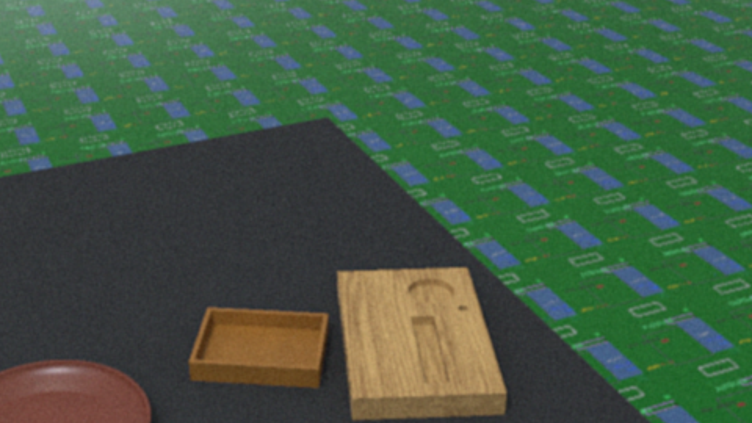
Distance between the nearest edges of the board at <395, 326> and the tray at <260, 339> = 1.1 centimeters
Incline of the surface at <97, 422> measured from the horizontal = 0 degrees
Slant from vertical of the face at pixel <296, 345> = 90 degrees
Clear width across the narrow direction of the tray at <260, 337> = 6.7 centimeters
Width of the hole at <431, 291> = 3.8 centimeters
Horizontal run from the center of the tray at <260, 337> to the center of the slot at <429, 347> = 13.0 centimeters
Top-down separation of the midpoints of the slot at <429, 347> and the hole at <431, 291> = 7.9 centimeters
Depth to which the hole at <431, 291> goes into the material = 0.7 centimeters
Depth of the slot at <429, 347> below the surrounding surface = 0.9 centimeters
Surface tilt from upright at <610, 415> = 90 degrees
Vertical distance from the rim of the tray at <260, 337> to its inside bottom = 1.4 centimeters
